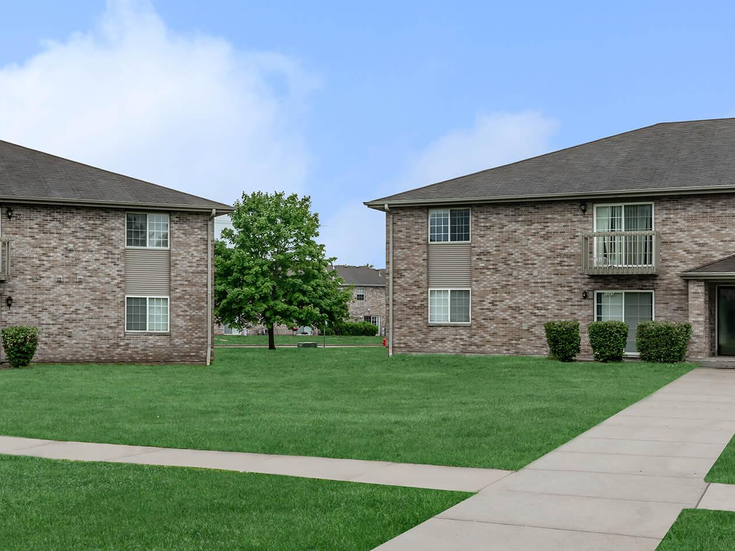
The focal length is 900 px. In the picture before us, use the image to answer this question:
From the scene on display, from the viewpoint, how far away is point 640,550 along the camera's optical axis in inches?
252

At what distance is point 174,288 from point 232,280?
633 inches

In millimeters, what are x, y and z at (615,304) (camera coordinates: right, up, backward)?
(8200, -1005, -31580)

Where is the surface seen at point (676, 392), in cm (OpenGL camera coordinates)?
(620, -238, -1920)

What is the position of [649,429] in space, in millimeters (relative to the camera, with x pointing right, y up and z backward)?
(3836, -2133, -12964)

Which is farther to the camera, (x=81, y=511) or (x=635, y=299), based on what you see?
(x=635, y=299)

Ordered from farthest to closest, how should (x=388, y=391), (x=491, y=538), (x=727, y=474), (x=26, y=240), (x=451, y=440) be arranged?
(x=26, y=240) > (x=388, y=391) > (x=451, y=440) > (x=727, y=474) > (x=491, y=538)

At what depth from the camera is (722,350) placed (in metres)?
31.0

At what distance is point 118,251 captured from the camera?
97.3 feet

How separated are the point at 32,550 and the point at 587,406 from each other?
11.6 metres

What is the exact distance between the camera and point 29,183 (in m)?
29.0

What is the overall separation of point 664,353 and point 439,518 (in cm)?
2342

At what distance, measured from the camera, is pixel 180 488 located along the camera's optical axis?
799cm

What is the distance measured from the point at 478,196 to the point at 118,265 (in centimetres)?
1276

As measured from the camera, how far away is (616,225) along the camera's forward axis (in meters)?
31.4

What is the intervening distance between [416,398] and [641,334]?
1430cm

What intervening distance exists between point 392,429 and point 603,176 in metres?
22.0

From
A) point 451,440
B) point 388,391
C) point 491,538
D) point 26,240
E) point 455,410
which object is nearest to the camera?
point 491,538

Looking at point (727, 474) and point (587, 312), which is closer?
point (727, 474)

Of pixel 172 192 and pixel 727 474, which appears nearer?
pixel 727 474

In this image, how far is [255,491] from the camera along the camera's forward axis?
7970 millimetres

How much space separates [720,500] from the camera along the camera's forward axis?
8.10m

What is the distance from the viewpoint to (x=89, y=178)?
101ft
